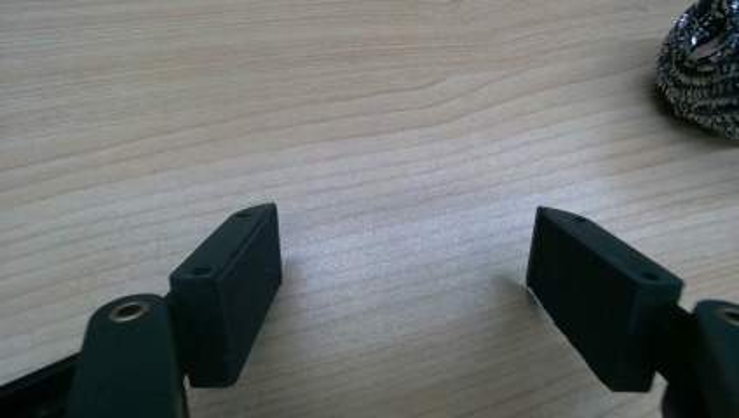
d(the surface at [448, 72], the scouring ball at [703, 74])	0.084 metres
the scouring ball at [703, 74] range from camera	0.125 metres
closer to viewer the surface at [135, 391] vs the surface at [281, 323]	the surface at [135, 391]
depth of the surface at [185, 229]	0.115 metres
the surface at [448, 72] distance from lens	0.151 metres
